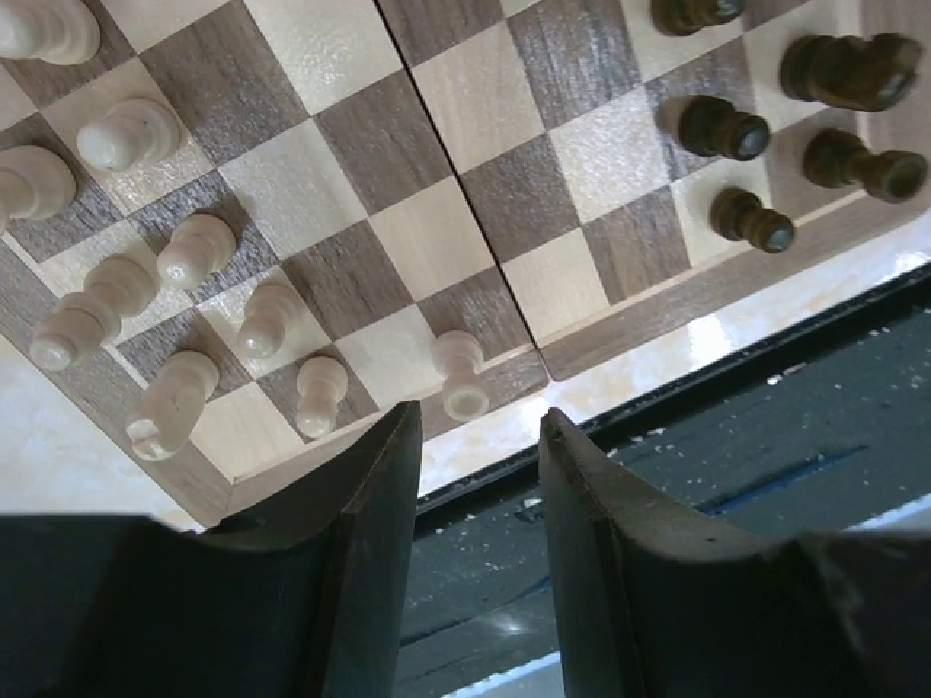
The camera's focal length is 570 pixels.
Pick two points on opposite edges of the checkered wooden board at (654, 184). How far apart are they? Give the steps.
Real size ≈ 9.5 cm
Opposite edges: (654, 29), (654, 336)
Size in pixels = 336 − 29 = 307 px
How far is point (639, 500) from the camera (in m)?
0.086
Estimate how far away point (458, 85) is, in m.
0.152
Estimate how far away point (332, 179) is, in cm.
15.9
